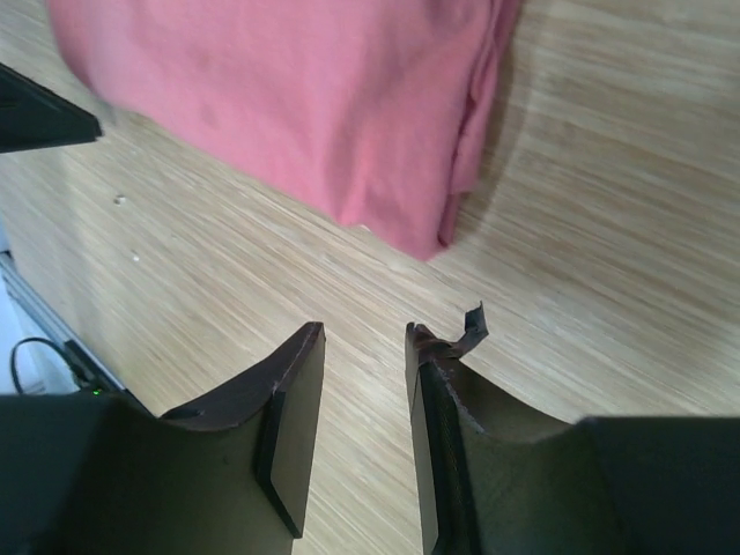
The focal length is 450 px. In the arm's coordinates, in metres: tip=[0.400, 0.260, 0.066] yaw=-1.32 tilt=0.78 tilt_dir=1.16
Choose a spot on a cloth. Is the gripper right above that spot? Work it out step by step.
Cloth: pixel (350, 104)
Where the gripper would land: (438, 282)
Error right in the image ≈ -0.021 m
Error up in the image ≈ 0.068 m
Image right, in the arm's axes = (cos(yaw), sin(yaw)) = (cos(-1.32), sin(-1.32)) = (0.248, -0.969)
Image up, in the arm's axes = (-sin(yaw), cos(yaw)) = (0.969, 0.248)
Move = error right × image right + error up × image up = -0.021 × (0.248, -0.969) + 0.068 × (0.969, 0.248) = (0.061, 0.037) m
Goal = tip + move = (0.400, 0.260) + (0.061, 0.037) = (0.461, 0.297) m
Distance to move = √(0.061² + 0.037²) = 0.071 m
Lined up (within 0.02 m)? 0.071 ≥ 0.02, so no
